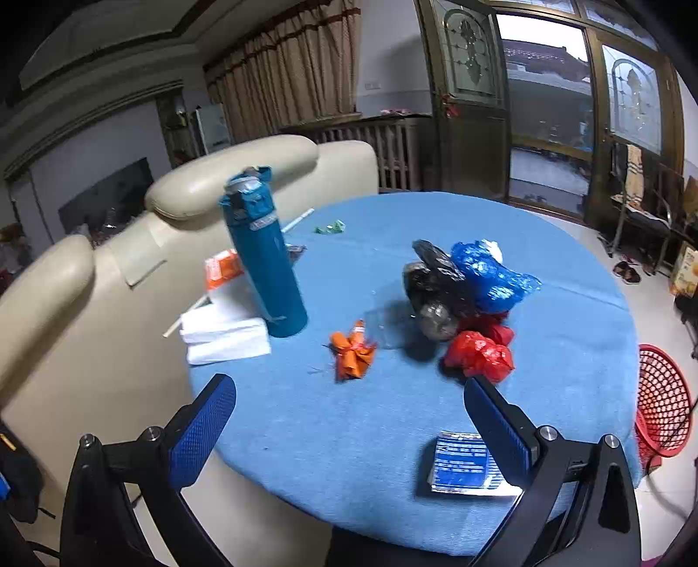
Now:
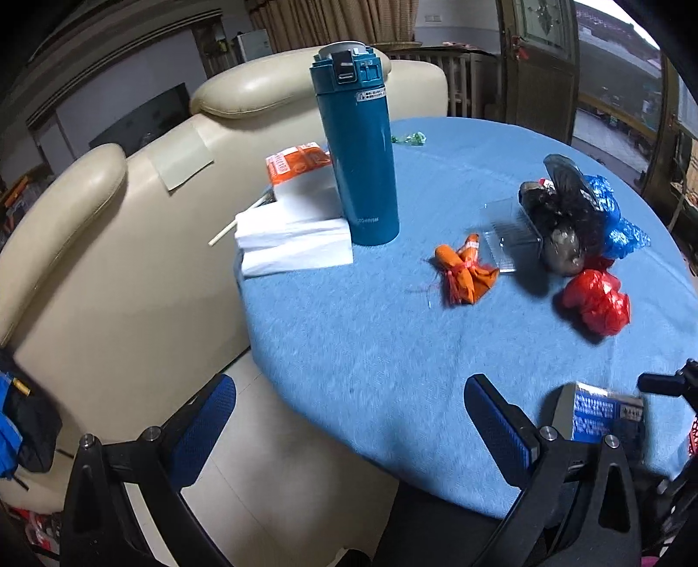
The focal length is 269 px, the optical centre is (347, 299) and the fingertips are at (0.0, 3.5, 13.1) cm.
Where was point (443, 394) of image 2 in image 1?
[332, 449]
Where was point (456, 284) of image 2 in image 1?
[342, 364]
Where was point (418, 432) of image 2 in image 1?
[311, 477]
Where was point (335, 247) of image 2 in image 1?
[256, 341]
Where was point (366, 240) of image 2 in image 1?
[280, 333]
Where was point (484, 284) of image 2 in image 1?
[364, 362]
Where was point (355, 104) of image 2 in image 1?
[251, 232]
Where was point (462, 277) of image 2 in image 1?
[346, 358]
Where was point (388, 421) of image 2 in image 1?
[290, 469]
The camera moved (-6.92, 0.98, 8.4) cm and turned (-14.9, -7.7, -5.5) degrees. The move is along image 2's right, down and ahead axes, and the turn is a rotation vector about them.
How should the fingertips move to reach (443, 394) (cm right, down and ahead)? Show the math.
Same point in image 1: (332, 449)
Lens distortion: too large to triangulate
Depth by eye ~ 19.8 cm
Right of the camera ~ 7.8 cm
Down from the camera ~ 7.7 cm
From the fingertips = (right, down, depth) - fingertips = (7.8, 7.7, 19.8) - (0.0, 3.5, 13.1) = (7.8, 4.2, 6.7) cm
Between the fingers? no
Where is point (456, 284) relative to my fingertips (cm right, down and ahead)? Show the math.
Same point in image 1: (342, 364)
Lens distortion: too large to triangulate
Depth by eye ~ 24.8 cm
Right of the camera ~ 10.7 cm
Down from the camera ~ -1.5 cm
From the fingertips = (right, down, depth) - fingertips = (10.7, -1.5, 24.8) - (0.0, 3.5, 13.1) = (10.7, -5.0, 11.7) cm
Between the fingers? no
